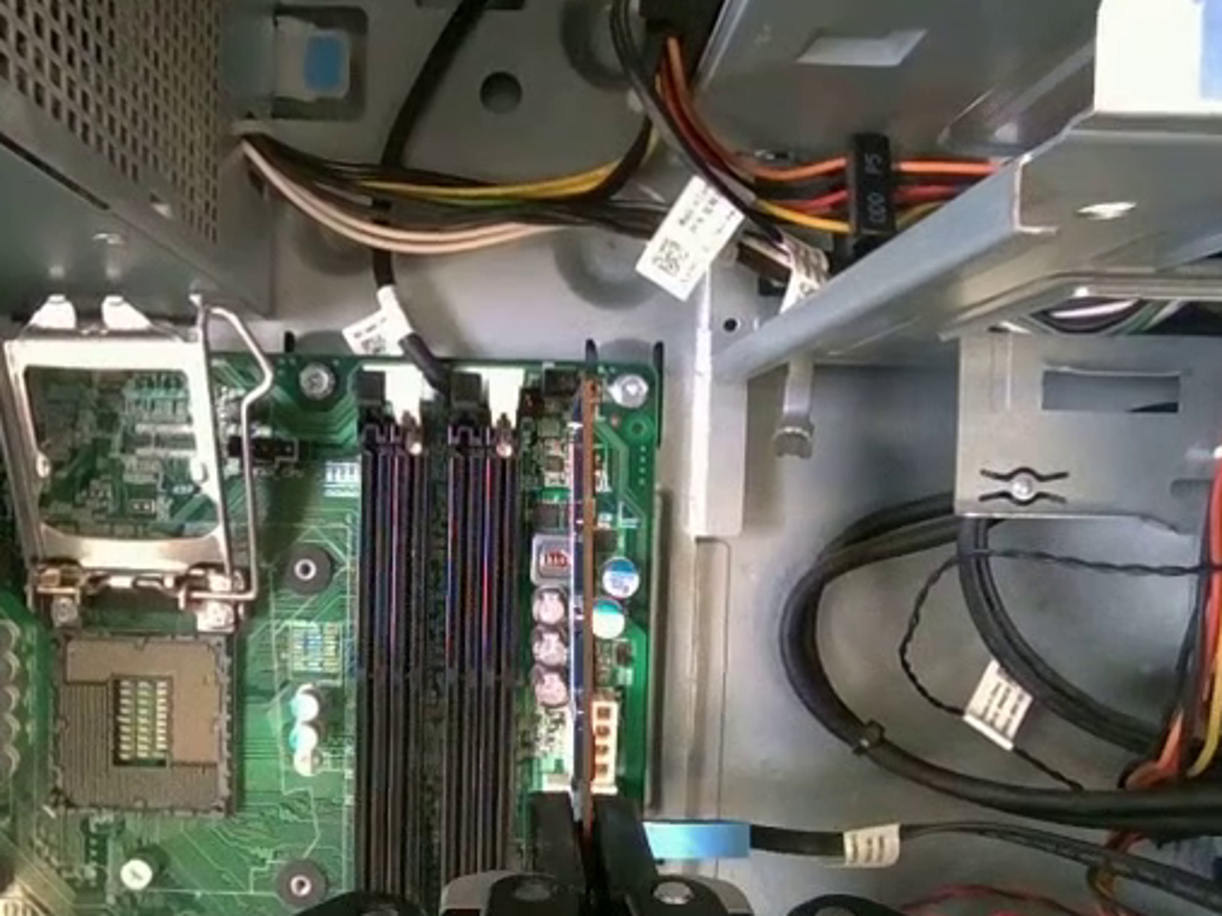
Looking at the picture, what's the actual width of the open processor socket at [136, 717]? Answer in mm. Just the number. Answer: 40
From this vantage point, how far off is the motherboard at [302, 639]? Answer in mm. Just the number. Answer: 223
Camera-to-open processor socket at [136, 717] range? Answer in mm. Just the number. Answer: 223
